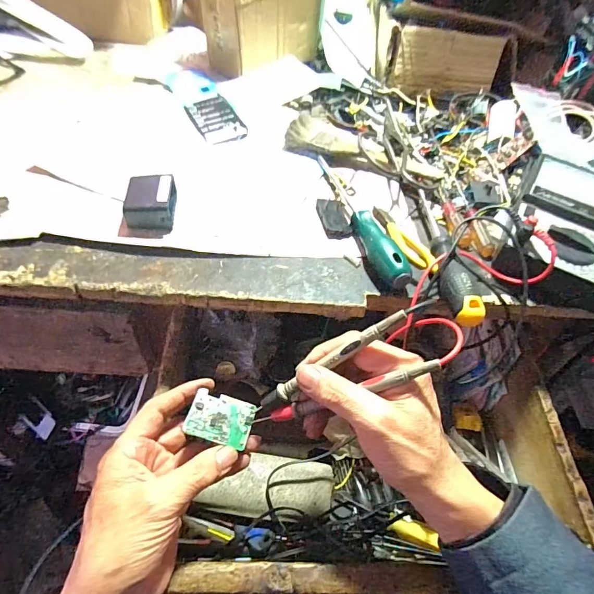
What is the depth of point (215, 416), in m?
0.305
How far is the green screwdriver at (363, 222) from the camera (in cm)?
40.6
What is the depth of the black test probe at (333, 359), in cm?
28.3
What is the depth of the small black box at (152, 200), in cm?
37.4
